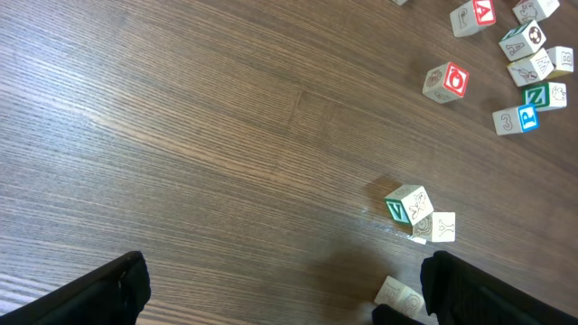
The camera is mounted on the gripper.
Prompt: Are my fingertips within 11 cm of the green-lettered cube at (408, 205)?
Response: No.

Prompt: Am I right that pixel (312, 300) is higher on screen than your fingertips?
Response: No.

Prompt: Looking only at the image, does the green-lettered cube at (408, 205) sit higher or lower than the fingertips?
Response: Higher.

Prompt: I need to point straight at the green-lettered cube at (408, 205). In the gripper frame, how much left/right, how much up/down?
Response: Right by 11.6 cm and down by 8.9 cm.

